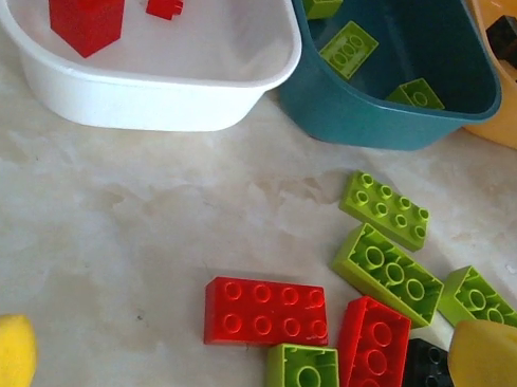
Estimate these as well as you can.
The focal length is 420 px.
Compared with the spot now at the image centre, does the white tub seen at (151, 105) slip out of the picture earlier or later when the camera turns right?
earlier

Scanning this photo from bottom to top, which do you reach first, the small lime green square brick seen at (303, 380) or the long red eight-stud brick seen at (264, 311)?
the small lime green square brick

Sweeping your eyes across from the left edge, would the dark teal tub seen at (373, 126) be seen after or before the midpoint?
after

